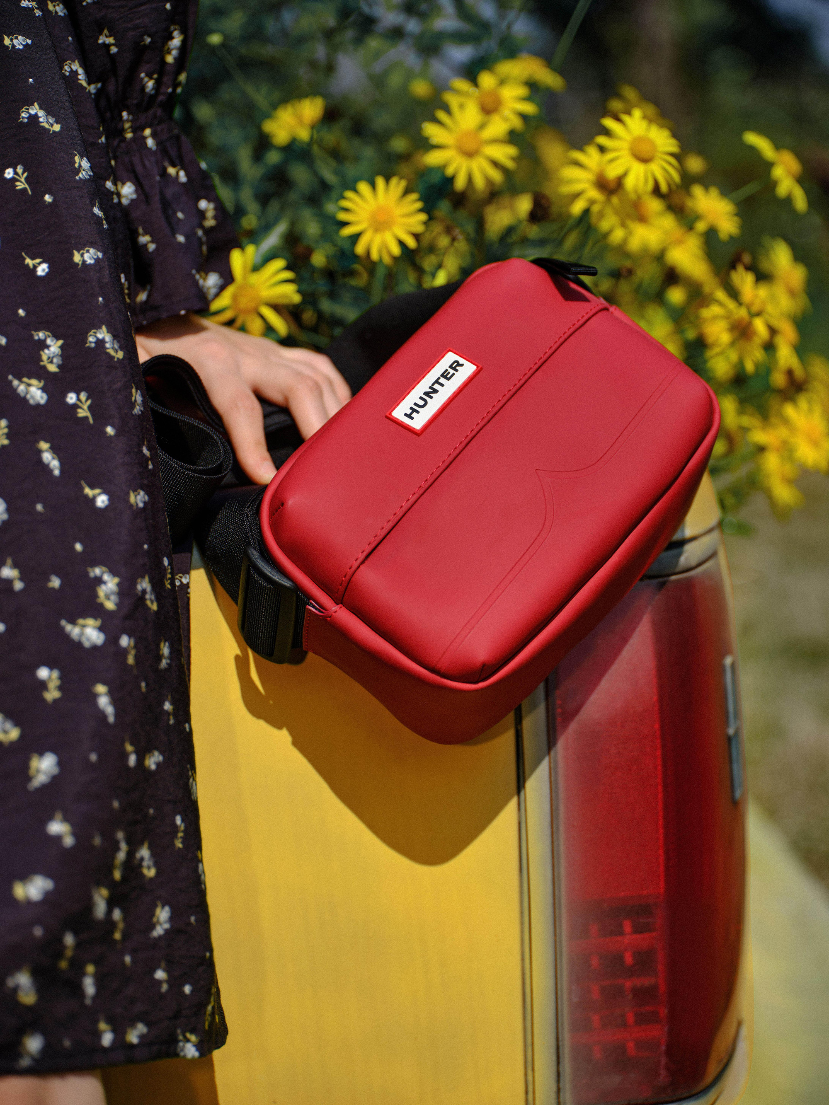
The red handbag seen at [481, 499] is approximately 190 mm in width.
